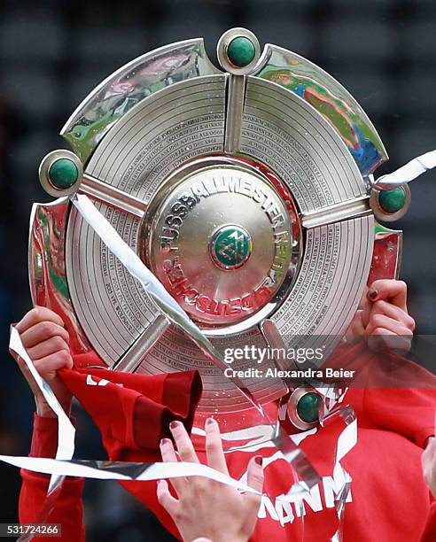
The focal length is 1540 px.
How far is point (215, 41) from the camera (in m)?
2.017
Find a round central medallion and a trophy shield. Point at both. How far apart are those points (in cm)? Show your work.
Round central medallion: pixel (219, 241), depth ~ 194.0 cm
Trophy shield: pixel (213, 212), depth ~ 194.8 cm
Offset in the image plane ~ 3.8 cm
Depth offset = 194.8 - 194.0 = 0.8 cm
Straight-line distance = sqrt(offset in the image plane**2 + depth offset**2) = sqrt(3.8**2 + 0.8**2) = 3.9 cm
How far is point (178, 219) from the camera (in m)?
1.951
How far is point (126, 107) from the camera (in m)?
1.949
